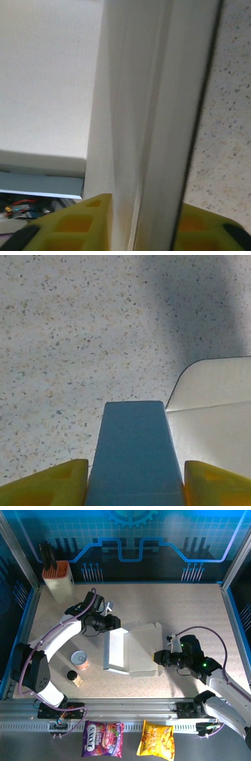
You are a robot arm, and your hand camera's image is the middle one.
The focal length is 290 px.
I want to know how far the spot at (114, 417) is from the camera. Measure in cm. 12.6
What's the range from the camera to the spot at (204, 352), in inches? 13.6
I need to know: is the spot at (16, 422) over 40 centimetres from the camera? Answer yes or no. no
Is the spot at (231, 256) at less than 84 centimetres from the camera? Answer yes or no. yes
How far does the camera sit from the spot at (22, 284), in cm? 21.6
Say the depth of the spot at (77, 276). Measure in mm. 240
